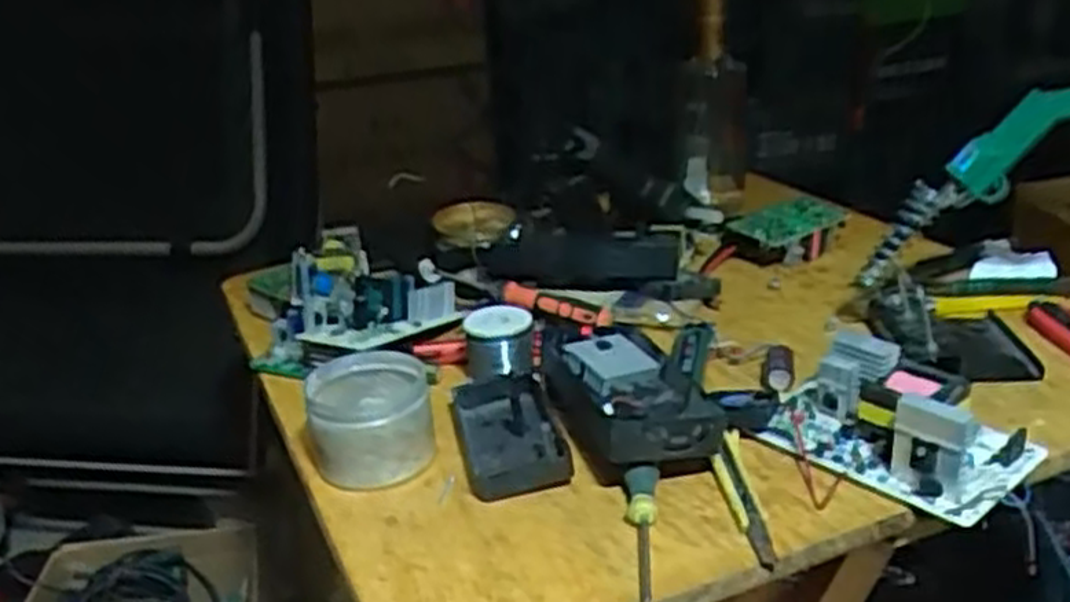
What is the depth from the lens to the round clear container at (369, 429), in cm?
69.0
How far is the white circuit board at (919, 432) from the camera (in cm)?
67.0
